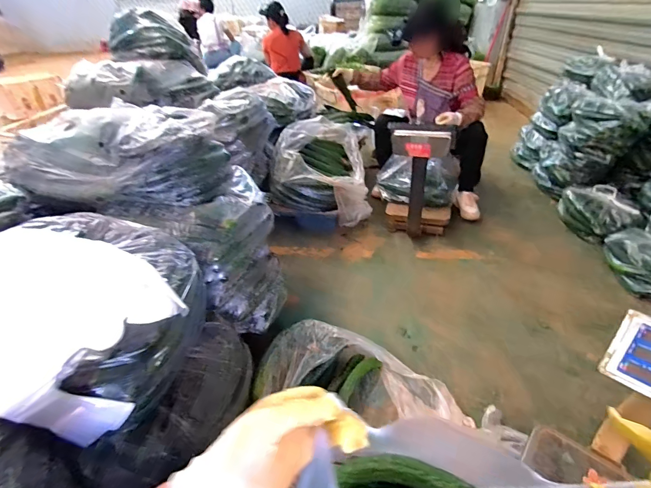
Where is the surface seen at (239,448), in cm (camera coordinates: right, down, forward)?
(-6.5, 15.4, 25.8)

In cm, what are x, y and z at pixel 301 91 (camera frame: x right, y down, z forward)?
(-15.0, -94.5, 211.8)

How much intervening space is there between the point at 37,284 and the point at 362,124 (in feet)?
5.73

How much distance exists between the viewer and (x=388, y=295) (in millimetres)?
1353

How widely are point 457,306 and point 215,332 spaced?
867 millimetres

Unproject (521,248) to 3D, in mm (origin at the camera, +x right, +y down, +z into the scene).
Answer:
(890, 19, 1548)

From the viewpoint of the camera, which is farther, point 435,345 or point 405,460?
point 435,345

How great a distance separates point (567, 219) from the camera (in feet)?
5.38

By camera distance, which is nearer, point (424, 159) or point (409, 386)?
point (409, 386)

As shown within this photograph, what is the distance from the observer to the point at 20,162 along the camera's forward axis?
0.85m

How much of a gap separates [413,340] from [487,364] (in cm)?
23.3

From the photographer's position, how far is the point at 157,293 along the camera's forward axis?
612 mm

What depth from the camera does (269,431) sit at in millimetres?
266

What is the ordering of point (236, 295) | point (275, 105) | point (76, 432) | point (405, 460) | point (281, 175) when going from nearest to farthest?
point (405, 460) → point (76, 432) → point (236, 295) → point (281, 175) → point (275, 105)

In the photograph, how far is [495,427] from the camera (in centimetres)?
88.4

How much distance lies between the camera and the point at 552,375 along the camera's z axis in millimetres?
1018

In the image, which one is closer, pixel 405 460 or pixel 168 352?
pixel 405 460

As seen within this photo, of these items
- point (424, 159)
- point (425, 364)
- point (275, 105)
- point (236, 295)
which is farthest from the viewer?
point (275, 105)

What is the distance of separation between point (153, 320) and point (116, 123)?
0.52m

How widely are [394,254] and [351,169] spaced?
52.7cm

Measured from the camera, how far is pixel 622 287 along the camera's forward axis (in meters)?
1.32

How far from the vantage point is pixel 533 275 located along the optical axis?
1.41 m

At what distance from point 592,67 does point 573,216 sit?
1.15 metres
